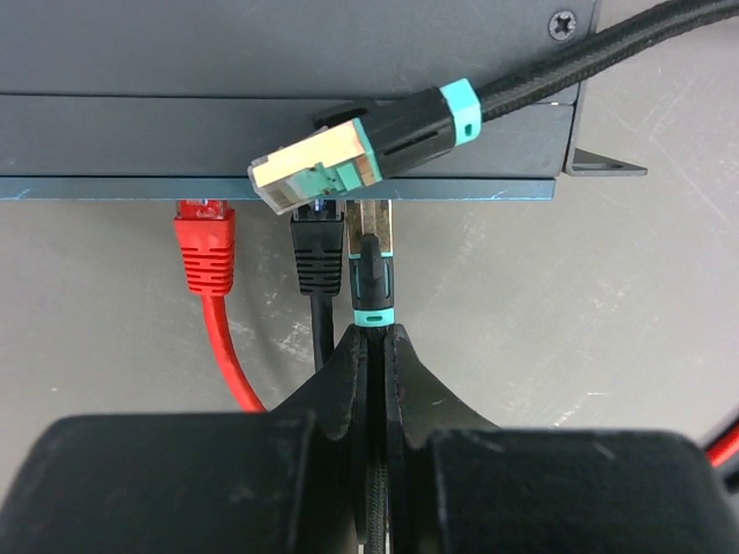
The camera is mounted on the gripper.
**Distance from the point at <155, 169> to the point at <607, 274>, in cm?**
14.7

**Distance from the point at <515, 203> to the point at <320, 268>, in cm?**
7.1

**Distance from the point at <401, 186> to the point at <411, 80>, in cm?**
2.1

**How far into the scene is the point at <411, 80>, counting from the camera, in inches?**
3.5

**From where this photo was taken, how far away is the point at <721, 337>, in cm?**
17.6

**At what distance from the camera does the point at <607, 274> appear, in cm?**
16.1

